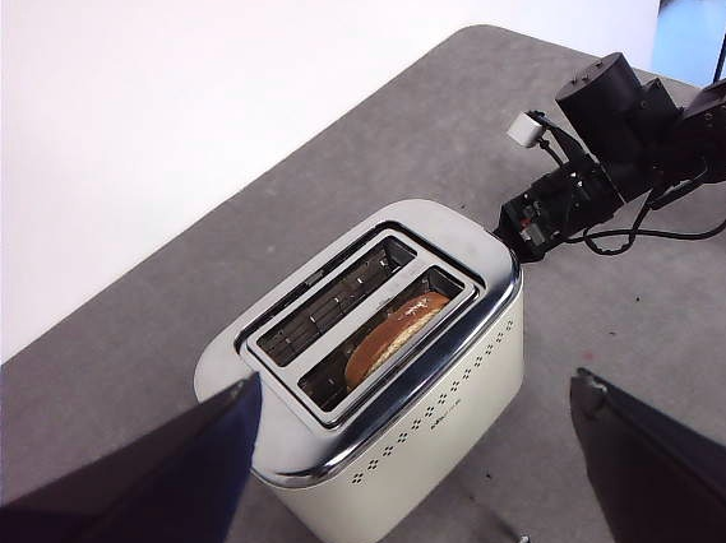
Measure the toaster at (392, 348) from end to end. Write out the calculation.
Physical size ≈ 24.6 cm
Edges: (257, 477), (502, 243)
Size in the image = sqrt((502 - 257)^2 + (477 - 243)^2) = 339 px
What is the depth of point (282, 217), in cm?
78.7
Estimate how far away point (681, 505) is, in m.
0.088
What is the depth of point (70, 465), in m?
0.601
